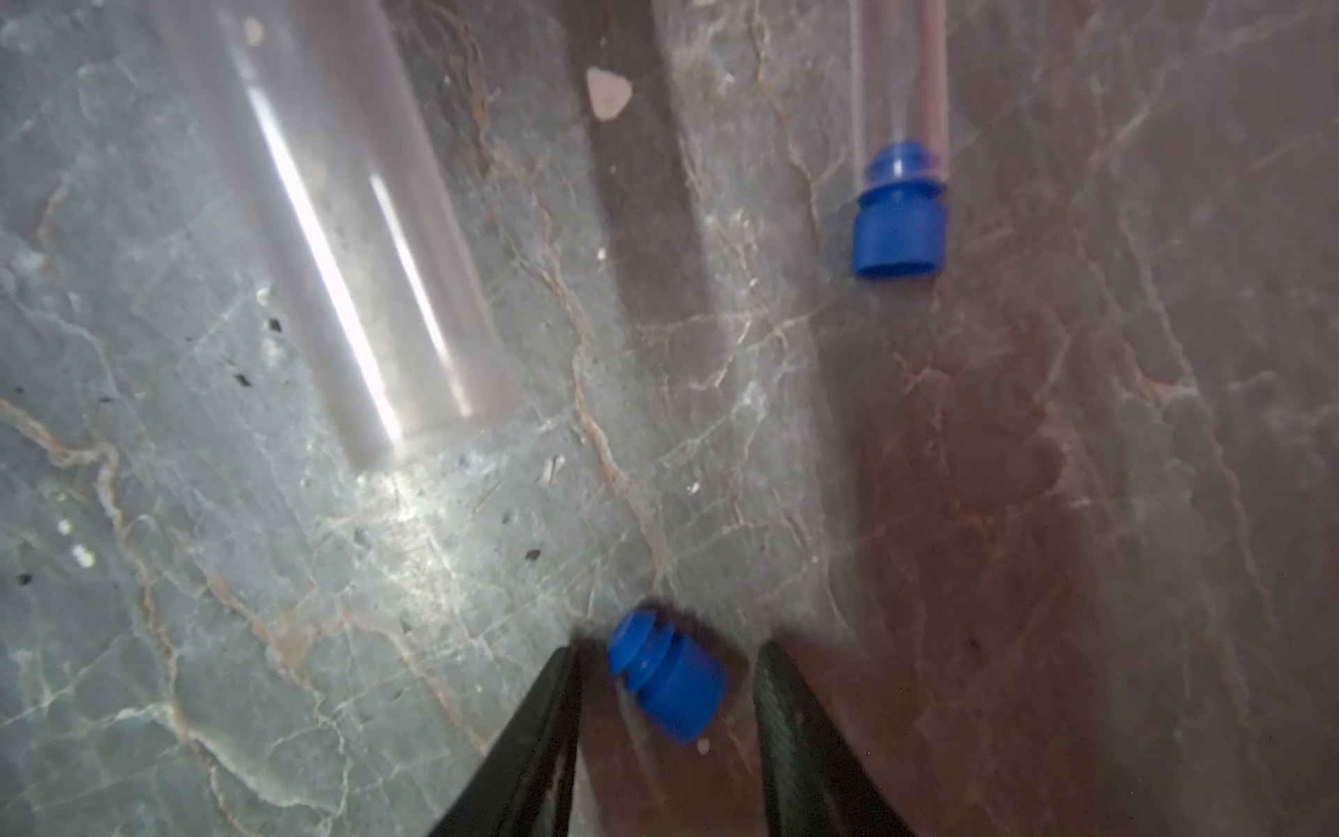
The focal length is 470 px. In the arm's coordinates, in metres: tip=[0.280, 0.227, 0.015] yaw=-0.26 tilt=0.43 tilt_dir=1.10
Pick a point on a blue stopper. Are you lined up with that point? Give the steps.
Blue stopper: pixel (671, 672)
Where the gripper would land: (665, 679)
Offset right in the image ≈ 0.000 m
Offset up in the image ≈ 0.006 m
Image right, in the arm's axes = (cos(yaw), sin(yaw)) = (cos(-0.26), sin(-0.26)) = (0.966, -0.257)
Image up, in the arm's axes = (-sin(yaw), cos(yaw)) = (0.257, 0.966)
Move = offset right × image right + offset up × image up = 0.000 × (0.966, -0.257) + 0.006 × (0.257, 0.966) = (0.002, 0.006) m
Target = tip + move = (0.280, 0.227) + (0.002, 0.006) = (0.282, 0.233) m
Length of the move = √(0.002² + 0.006²) = 0.006 m
Lined up (within 0.02 m)? 0.006 < 0.02, so yes
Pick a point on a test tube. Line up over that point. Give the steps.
Test tube: pixel (899, 39)
Where the gripper would land: (665, 679)
Offset right in the image ≈ 0.045 m
Offset up in the image ≈ 0.119 m
Image right, in the arm's axes = (cos(yaw), sin(yaw)) = (cos(-0.26), sin(-0.26)) = (0.966, -0.257)
Image up, in the arm's axes = (-sin(yaw), cos(yaw)) = (0.257, 0.966)
Move = offset right × image right + offset up × image up = 0.045 × (0.966, -0.257) + 0.119 × (0.257, 0.966) = (0.074, 0.103) m
Target = tip + move = (0.280, 0.227) + (0.074, 0.103) = (0.354, 0.330) m
Length of the move = √(0.074² + 0.103²) = 0.127 m
Lined up before moving (within 0.02 m)? 0.127 ≥ 0.02, so no
